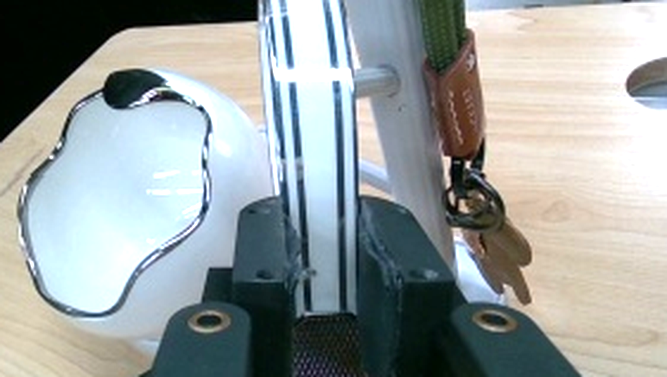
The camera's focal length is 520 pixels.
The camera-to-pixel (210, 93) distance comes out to 0.237 m.
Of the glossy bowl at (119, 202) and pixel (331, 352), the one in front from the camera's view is pixel (331, 352).
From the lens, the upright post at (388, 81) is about 0.148 m away.
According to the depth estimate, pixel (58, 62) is 1.103 m from the camera.
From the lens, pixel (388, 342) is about 0.081 m away.
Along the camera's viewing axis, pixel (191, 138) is 0.274 m out.
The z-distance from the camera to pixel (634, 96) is 0.319 m.
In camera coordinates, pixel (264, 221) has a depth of 0.095 m.
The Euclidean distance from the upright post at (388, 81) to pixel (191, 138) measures 0.155 m.
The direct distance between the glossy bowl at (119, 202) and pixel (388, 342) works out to 0.250 m.
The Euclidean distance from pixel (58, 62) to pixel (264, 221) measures 1.209 m.
